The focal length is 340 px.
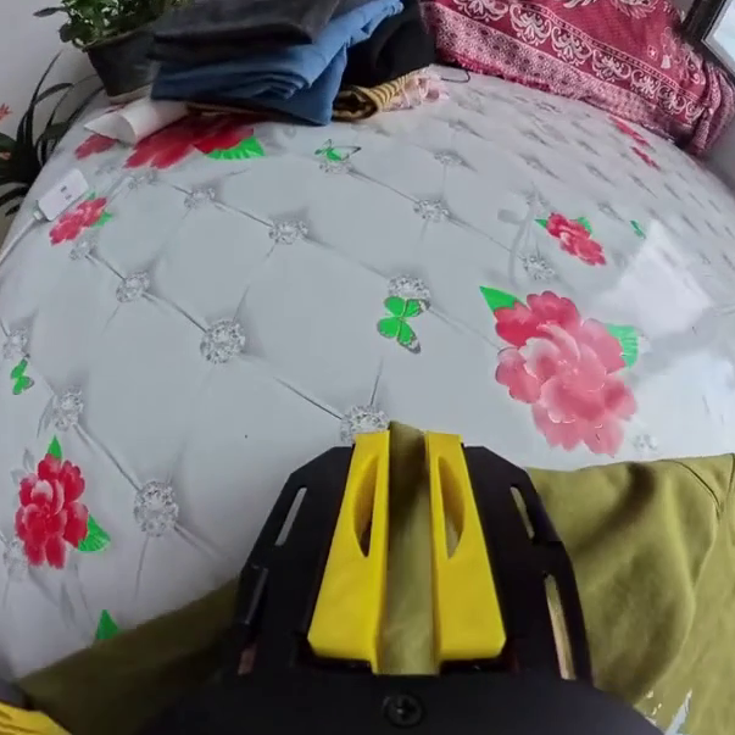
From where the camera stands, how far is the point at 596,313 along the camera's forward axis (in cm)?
24.9

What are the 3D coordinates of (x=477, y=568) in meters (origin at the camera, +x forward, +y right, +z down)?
(0.062, 0.024, 0.043)

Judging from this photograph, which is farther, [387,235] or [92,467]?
[387,235]

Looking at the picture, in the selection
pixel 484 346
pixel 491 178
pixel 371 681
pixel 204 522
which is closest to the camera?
pixel 371 681

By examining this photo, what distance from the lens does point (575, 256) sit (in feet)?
0.93

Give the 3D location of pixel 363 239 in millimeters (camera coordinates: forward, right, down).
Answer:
(257, -4, -98)

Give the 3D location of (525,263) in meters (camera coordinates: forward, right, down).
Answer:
(0.265, 0.129, -0.091)

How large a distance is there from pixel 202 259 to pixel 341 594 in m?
0.25

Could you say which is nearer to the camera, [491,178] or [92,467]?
[92,467]

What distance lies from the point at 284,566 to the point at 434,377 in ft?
0.51

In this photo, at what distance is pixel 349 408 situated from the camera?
0.627 ft

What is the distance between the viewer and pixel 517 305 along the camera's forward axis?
0.24m

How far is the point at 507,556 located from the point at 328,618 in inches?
1.68

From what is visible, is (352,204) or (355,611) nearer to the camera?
(355,611)

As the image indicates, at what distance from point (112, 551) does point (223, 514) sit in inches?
2.93

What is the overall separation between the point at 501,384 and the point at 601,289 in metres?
0.16

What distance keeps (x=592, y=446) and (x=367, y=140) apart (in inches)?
14.29

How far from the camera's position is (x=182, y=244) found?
0.25 meters

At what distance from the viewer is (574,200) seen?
0.34 metres

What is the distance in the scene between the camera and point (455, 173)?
1.049ft

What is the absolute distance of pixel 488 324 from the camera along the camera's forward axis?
229mm

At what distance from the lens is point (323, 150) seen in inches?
12.62

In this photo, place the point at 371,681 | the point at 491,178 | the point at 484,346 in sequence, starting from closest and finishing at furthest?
the point at 371,681 < the point at 484,346 < the point at 491,178
